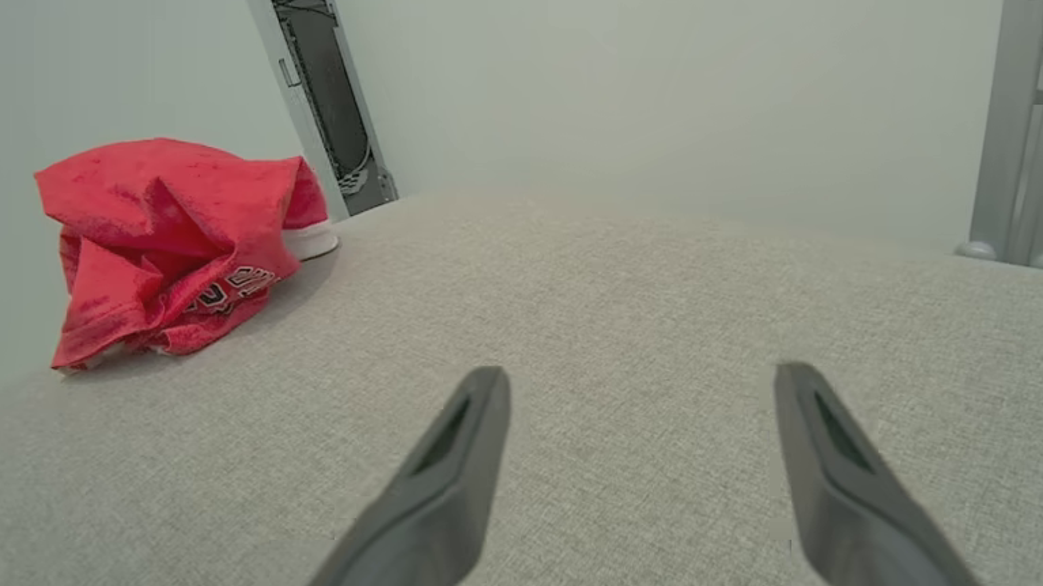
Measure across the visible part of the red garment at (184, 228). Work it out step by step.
True size ≈ 13.6 cm
Edge pixels: (177, 140), (196, 350)
Size in the image = √((196 − 177)² + (350 − 140)²) = 211 px
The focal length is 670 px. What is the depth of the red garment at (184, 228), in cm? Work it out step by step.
Depth = focal length × true size ÷ size in the image = 670 × 13.6 ÷ 211 = 43.2 cm
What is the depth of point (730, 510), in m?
0.242
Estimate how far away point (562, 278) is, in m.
0.423
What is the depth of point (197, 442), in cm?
33.7
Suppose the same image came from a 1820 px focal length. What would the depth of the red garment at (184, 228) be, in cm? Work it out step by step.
Depth = focal length × true size ÷ size in the image = 1820 × 13.6 ÷ 211 = 117.3 cm
